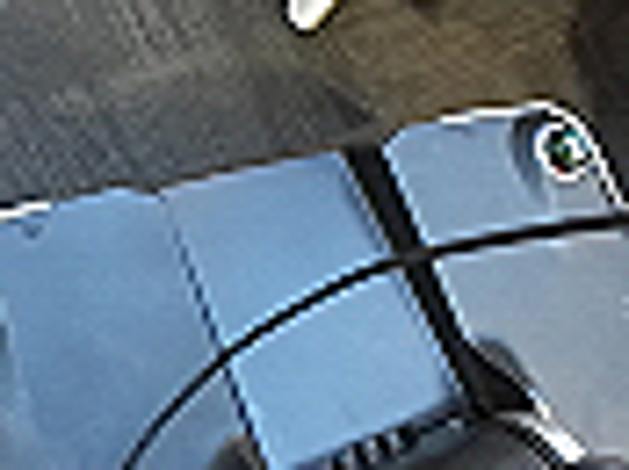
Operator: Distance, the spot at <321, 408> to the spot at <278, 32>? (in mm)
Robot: 539mm.
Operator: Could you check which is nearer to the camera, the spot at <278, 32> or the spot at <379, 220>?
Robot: The spot at <379, 220>.
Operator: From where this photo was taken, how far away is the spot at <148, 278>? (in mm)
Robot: 452mm.
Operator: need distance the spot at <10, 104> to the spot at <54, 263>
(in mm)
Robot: 339mm.
